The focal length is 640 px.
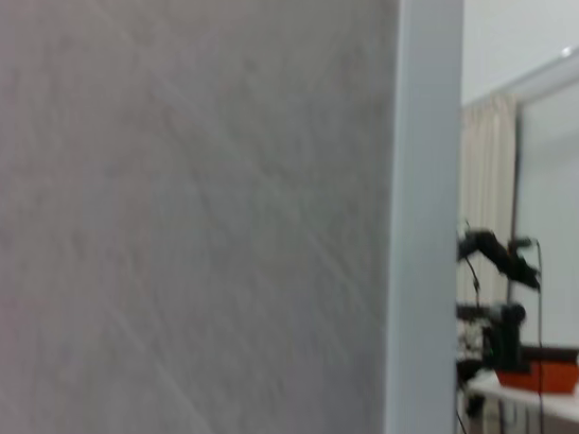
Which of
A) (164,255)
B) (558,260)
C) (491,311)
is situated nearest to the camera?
(164,255)

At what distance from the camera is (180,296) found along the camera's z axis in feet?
1.581

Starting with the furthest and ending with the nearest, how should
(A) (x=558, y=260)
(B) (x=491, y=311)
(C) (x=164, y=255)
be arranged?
1. (A) (x=558, y=260)
2. (B) (x=491, y=311)
3. (C) (x=164, y=255)

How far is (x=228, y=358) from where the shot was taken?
1.597ft

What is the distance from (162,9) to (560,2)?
2881mm

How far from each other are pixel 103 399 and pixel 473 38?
11.428 feet

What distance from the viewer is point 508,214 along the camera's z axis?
3.005 m

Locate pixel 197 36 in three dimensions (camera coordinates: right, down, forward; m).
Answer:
(-0.072, -0.142, 0.508)

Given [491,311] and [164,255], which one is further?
[491,311]

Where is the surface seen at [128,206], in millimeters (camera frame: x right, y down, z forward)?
(-119, -8, 478)

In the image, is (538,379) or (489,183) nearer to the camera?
(538,379)

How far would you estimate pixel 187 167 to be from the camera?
0.494m

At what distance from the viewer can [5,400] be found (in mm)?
442

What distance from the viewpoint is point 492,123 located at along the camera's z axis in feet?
10.257

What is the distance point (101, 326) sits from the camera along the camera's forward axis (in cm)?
46.4

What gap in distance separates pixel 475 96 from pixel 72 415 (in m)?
3.296

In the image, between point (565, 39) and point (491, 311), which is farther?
point (565, 39)

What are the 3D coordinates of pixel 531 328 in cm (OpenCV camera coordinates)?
(105.5, 48.5, 281.3)

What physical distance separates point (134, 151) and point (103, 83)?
0.182 feet

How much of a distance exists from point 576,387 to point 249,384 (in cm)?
214.2

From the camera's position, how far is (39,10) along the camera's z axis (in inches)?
18.82

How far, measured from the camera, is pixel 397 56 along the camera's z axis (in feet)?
1.812

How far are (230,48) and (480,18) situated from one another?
334.0 cm
